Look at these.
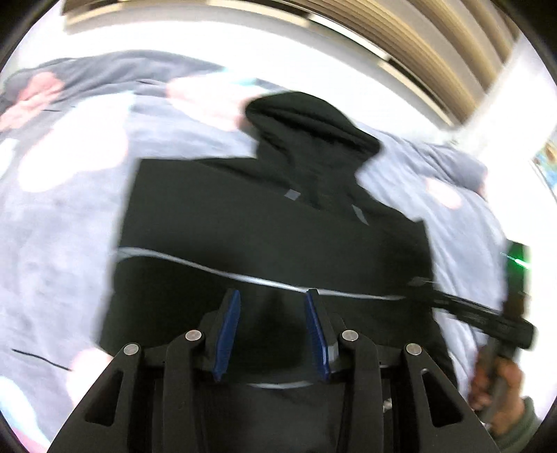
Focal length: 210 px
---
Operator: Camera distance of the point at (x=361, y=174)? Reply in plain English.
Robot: The depth of the point at (x=361, y=174) is 17.7 inches.
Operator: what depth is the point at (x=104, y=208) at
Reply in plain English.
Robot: The z-distance from the camera to the point at (x=104, y=208) is 8.0 inches.
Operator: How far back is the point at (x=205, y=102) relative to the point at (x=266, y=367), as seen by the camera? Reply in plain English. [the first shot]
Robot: The depth of the point at (x=205, y=102) minus the depth of the point at (x=266, y=367) comes out to 7.6 inches.
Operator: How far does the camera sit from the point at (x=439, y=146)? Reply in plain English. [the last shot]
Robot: The picture puts the point at (x=439, y=146) at a depth of 22.4 inches.
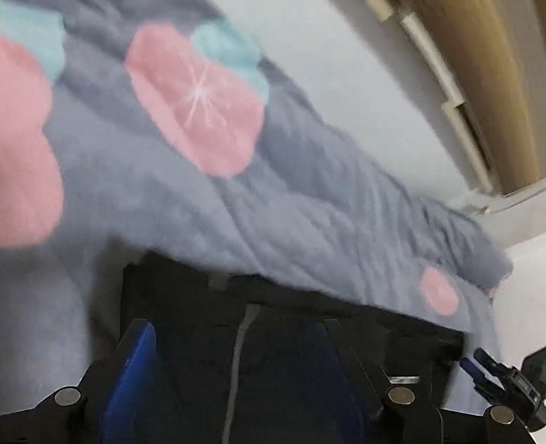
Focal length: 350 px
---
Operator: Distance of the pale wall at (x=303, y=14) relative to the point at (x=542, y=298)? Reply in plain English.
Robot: The estimated distance from the pale wall at (x=303, y=14) to the point at (x=542, y=298) is 40.4 inches.
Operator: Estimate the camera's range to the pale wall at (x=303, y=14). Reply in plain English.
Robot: The scene depth at the pale wall at (x=303, y=14) is 19.2 inches.
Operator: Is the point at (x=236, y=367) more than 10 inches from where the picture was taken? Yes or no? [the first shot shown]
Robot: no
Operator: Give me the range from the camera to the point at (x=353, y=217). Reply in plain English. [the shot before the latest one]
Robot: Measured from the camera, the point at (x=353, y=217) is 13.9 inches away.
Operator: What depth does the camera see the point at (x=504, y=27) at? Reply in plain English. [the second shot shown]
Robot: The range from the camera to the point at (x=504, y=27) is 16.6 inches.
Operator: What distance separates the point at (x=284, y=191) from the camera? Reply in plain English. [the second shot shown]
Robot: Seen from the camera, the point at (x=284, y=191) lies at a depth of 20.7 inches.
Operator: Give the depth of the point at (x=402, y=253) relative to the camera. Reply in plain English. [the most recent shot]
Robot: The point at (x=402, y=253) sits 29.2 inches from the camera.
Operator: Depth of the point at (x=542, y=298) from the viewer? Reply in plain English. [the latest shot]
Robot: The point at (x=542, y=298) lies at roughly 33.3 inches from the camera.
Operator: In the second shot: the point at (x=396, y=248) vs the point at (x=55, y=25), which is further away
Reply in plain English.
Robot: Between the point at (x=396, y=248) and the point at (x=55, y=25), the greater distance from the camera belongs to the point at (x=396, y=248).
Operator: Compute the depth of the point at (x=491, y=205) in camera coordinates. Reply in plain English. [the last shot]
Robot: The estimated depth of the point at (x=491, y=205) from the camera is 35.8 inches.
